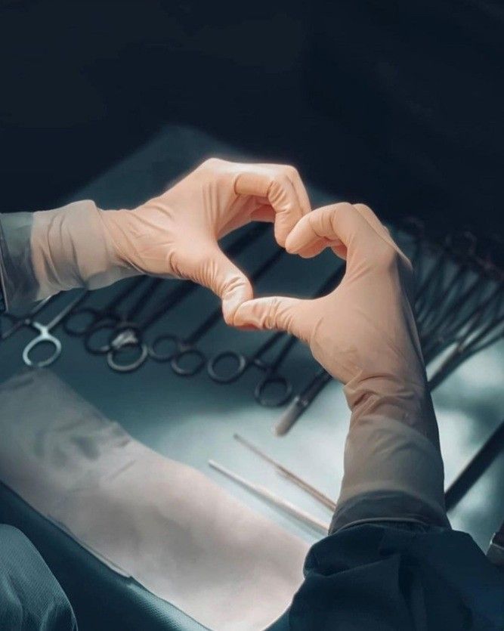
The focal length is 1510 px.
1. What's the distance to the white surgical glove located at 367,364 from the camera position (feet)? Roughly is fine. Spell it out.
three feet
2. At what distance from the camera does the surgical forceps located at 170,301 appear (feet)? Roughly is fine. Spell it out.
four feet
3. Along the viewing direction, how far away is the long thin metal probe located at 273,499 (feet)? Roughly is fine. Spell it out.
four feet
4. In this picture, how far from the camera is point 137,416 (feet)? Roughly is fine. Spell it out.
four feet
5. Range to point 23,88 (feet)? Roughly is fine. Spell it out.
four feet
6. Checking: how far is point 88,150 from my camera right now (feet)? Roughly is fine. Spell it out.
four feet
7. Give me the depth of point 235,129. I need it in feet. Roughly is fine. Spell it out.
five feet
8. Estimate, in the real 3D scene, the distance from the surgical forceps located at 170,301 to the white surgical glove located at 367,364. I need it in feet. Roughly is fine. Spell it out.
one foot
